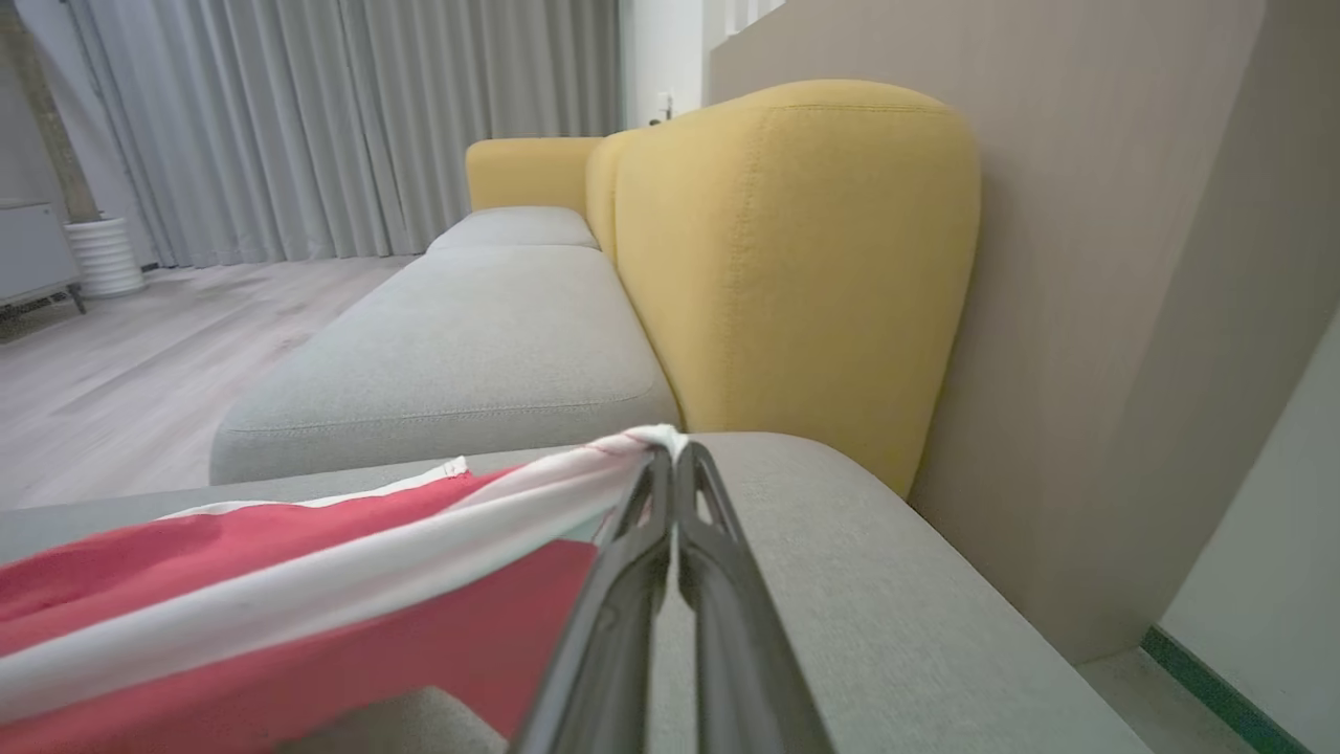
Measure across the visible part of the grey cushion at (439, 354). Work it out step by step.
True size ≈ 52.0 cm
Endpoints: (266, 375), (641, 331)
Size in pixels = √((641 − 266)² + (375 − 331)²) = 378 px
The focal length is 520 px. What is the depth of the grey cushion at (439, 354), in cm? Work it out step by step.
Depth = focal length × true size ÷ size in pixels = 520 × 52.0 ÷ 378 = 71.5 cm
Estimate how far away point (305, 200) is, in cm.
313.1
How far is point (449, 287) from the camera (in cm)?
99.9
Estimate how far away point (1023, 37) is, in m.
0.512
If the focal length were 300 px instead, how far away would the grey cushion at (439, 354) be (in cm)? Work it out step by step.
Depth = focal length × true size ÷ size in pixels = 300 × 52.0 ÷ 378 = 41.3 cm
